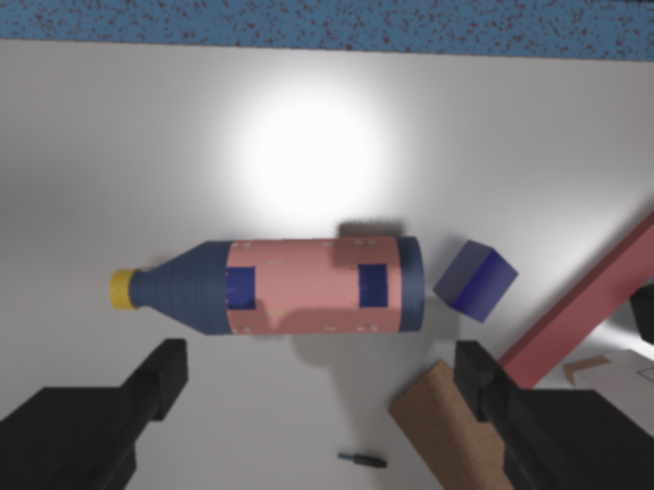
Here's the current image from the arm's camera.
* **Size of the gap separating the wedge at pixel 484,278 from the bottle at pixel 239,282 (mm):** 19
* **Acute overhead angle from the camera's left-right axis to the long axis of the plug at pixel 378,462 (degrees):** 11
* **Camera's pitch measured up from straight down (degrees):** 7
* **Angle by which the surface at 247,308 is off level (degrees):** 12
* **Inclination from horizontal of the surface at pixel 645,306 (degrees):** 90
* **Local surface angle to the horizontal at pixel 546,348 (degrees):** 0
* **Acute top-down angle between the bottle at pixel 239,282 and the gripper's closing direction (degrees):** 2
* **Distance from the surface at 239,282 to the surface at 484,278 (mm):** 168
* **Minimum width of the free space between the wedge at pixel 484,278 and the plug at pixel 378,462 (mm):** 139
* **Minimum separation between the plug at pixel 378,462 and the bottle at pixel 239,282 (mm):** 118
